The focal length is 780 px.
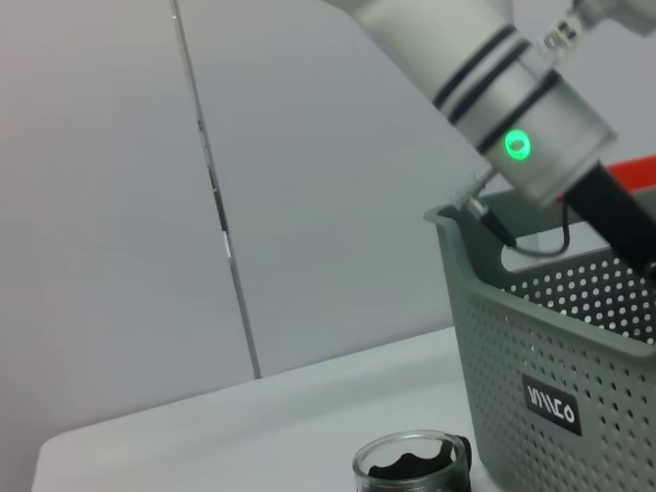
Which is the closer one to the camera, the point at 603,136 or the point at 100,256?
the point at 603,136

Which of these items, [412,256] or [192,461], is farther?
[412,256]

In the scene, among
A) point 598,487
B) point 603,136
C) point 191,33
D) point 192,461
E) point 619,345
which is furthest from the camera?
point 191,33

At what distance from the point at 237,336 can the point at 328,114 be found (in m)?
0.27

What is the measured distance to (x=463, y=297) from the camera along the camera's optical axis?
0.52m

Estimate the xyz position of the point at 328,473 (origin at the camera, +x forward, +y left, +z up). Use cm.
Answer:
(64.4, -0.1, -18.7)

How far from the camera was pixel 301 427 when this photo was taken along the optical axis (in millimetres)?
744

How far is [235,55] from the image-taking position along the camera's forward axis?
84.3 cm

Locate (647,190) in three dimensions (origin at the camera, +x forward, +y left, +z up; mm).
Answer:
(624, -257, 45)

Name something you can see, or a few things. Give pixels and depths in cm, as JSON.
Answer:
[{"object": "teacup", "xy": [414, 483], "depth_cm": 49.9}, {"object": "bin", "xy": [620, 396], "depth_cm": 36.5}]

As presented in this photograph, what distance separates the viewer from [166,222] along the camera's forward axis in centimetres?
85.6

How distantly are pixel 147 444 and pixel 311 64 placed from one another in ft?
1.42

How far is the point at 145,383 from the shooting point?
87.9cm

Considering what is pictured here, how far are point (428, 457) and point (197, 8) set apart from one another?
0.52 meters

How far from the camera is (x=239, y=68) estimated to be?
846 millimetres

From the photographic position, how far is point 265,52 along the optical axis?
2.786 ft

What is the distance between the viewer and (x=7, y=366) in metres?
0.85

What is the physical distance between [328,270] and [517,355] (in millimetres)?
461
